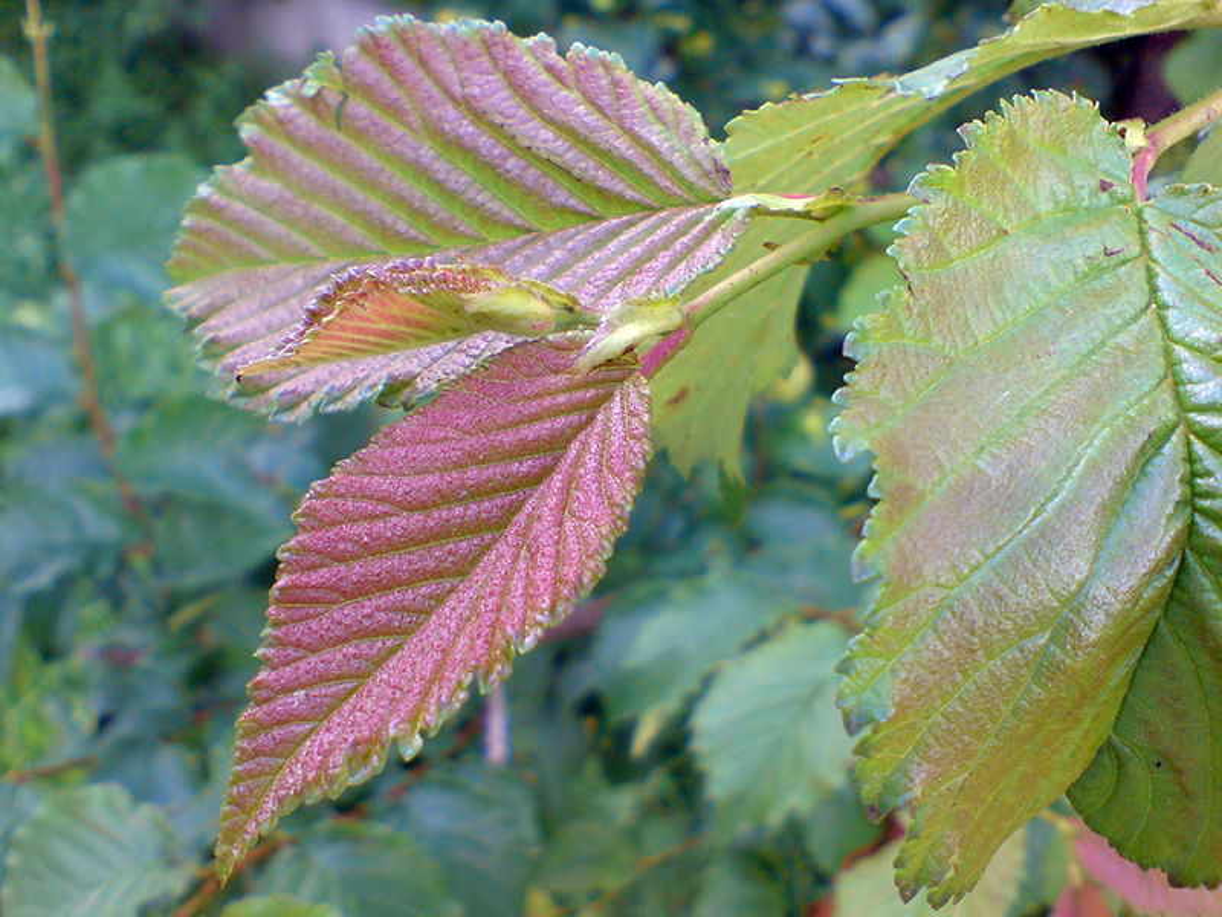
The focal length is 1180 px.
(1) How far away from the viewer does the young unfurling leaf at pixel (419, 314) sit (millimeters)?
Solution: 101 mm.
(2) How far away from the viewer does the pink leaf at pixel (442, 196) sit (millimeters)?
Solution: 124 mm.
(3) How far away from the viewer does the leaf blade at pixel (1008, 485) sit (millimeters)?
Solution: 98 mm.
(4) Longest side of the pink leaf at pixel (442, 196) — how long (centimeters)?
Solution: 5.8 cm.
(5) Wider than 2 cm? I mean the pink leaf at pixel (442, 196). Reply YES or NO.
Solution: YES.
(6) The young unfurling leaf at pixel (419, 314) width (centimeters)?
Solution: 0.8 cm.
